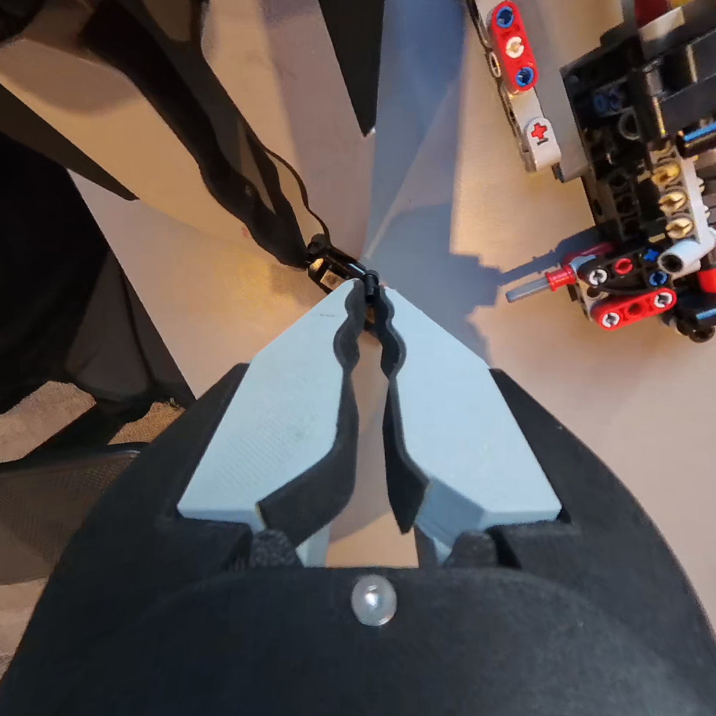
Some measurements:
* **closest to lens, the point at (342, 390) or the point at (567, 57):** point at (342, 390)
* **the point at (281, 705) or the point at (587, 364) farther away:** point at (587, 364)
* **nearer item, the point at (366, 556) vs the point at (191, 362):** point at (191, 362)
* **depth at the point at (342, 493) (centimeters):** 7.5
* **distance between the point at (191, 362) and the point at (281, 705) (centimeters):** 16.8
